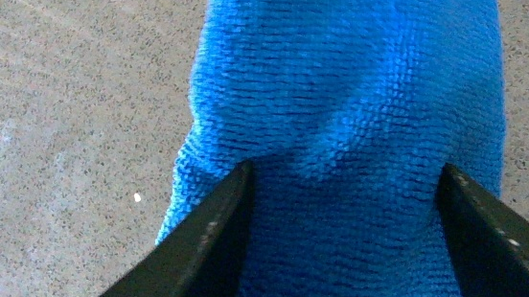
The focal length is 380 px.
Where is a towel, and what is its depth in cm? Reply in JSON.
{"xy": [350, 54], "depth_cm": 10.1}
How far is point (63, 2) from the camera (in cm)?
36.3
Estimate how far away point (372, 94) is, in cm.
9.9
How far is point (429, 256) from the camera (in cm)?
9.4
